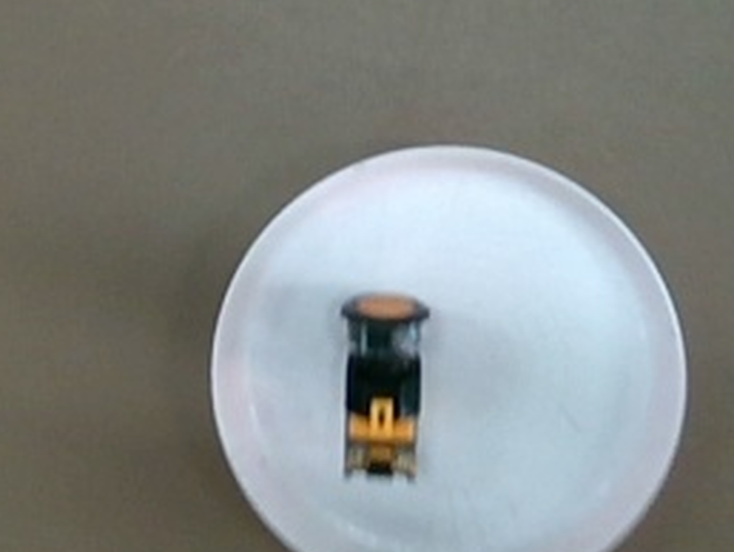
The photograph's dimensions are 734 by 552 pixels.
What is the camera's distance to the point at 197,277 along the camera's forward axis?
0.458 metres

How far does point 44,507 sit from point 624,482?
0.244 m

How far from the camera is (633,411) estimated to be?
447 millimetres

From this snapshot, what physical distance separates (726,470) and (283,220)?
0.203 meters

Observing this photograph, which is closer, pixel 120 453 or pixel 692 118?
pixel 692 118

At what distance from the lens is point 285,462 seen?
18.06 inches

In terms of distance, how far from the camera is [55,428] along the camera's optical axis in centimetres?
46.9

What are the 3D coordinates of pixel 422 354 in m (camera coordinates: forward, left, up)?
(0.451, -0.021, -0.031)

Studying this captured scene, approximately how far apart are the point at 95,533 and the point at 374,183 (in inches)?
7.69

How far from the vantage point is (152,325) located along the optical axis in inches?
18.16

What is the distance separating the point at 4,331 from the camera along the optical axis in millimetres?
464

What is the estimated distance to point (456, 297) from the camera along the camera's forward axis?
17.62 inches

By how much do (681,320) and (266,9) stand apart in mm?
206

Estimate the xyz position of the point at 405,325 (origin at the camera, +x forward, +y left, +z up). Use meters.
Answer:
(0.424, -0.014, -0.019)

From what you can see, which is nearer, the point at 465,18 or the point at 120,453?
the point at 465,18

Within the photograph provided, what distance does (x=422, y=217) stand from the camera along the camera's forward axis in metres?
0.441

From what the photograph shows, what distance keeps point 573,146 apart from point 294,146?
11.1cm

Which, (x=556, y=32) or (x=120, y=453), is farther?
(x=120, y=453)

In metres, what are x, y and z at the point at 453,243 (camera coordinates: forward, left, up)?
(0.443, -0.033, 0.013)

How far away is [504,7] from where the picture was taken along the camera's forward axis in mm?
438

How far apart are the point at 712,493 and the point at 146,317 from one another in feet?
0.789
